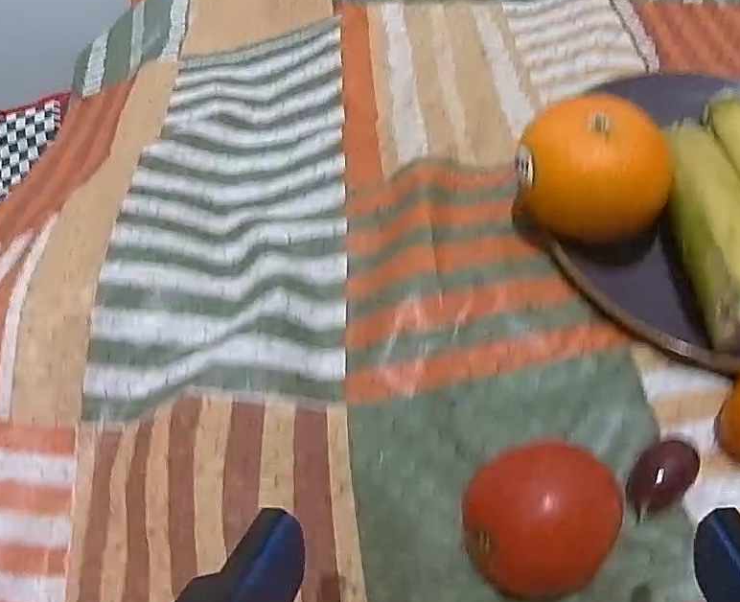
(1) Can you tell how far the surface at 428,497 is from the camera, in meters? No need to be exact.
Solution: 0.19
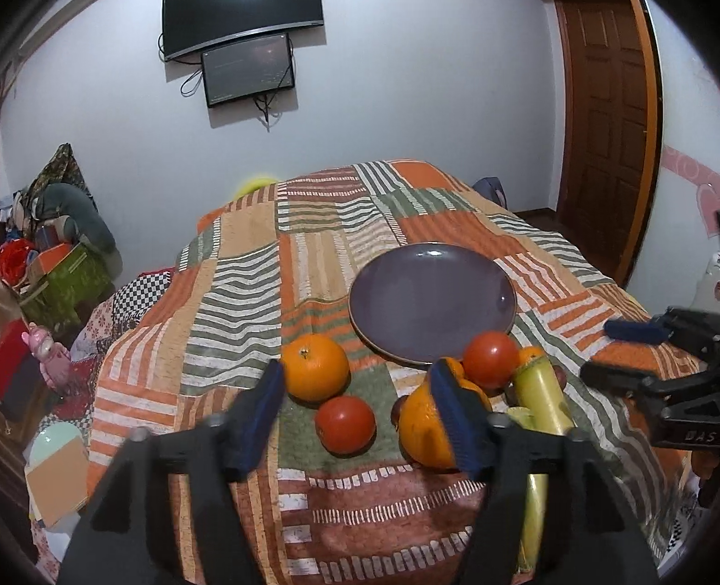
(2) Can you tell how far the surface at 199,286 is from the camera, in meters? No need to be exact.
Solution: 0.39
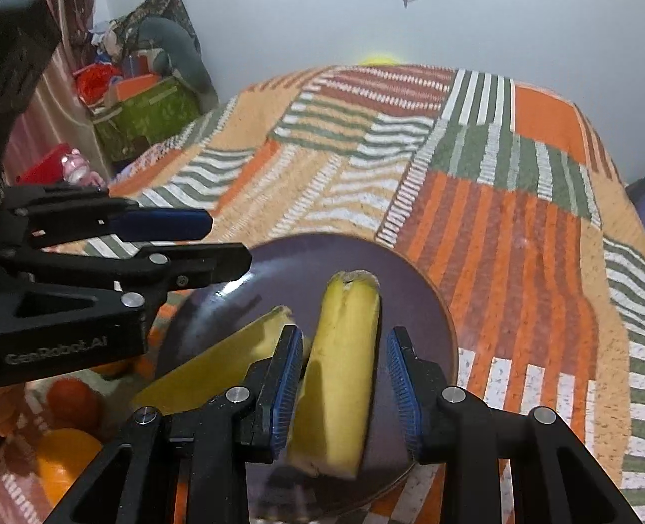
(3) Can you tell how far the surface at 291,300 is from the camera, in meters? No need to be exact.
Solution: 0.21
